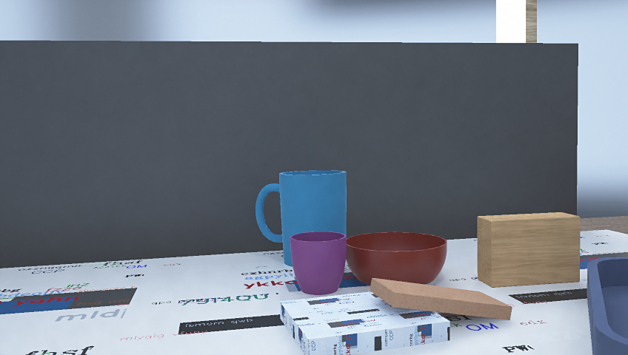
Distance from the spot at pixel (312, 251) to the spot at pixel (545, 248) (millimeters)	233
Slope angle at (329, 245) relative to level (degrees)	90
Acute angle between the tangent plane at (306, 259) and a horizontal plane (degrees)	86
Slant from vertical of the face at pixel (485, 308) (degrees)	0
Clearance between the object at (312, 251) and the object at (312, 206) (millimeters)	60
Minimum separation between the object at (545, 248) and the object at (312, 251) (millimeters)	139
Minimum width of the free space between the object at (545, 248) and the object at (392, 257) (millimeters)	31
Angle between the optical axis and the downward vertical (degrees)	86
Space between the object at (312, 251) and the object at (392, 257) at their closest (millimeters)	10
